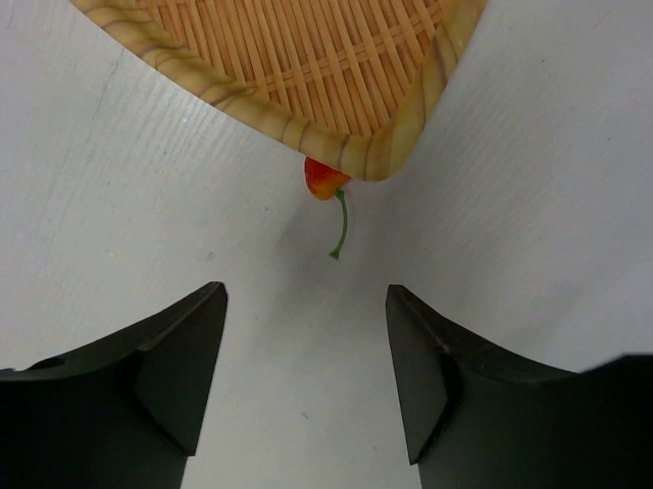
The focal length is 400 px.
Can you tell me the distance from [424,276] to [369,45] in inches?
4.67

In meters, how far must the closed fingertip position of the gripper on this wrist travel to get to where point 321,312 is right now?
0.07

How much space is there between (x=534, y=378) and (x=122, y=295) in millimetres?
216

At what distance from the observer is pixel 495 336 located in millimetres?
224

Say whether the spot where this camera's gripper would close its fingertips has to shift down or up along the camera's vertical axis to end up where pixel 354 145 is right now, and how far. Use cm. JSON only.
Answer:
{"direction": "up", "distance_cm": 4.9}

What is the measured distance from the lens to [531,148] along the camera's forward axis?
7.17 inches

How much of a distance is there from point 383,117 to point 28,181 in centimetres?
18.1

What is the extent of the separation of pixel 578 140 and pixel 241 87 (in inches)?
5.92

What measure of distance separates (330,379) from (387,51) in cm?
18.2

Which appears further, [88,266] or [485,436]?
[88,266]

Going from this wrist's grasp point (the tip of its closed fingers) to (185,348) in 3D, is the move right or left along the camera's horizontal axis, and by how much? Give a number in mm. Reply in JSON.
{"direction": "left", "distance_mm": 30}

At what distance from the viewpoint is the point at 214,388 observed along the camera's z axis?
24.8 cm

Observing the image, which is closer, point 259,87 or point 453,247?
point 259,87

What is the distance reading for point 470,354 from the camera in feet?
0.27

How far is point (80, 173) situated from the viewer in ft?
0.64

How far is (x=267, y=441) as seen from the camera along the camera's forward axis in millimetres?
265

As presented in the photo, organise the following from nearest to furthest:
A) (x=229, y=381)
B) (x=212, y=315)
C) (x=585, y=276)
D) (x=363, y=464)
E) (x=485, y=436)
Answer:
1. (x=485, y=436)
2. (x=212, y=315)
3. (x=585, y=276)
4. (x=229, y=381)
5. (x=363, y=464)

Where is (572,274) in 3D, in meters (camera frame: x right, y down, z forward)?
(0.132, 0.014, 0.207)

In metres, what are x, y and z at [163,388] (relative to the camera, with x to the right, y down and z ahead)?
(-0.036, 0.032, 0.092)

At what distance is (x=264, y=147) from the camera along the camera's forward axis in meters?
0.19

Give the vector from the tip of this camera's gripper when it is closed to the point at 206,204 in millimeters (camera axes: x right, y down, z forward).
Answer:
(-51, -39, 50)

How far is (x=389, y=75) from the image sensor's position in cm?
13.1

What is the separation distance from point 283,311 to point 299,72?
0.420ft

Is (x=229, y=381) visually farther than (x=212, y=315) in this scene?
Yes

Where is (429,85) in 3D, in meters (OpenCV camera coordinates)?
(0.033, -0.050, 0.121)

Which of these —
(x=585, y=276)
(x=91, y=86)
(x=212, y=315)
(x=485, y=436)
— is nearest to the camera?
(x=485, y=436)

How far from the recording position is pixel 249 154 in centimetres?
18.8
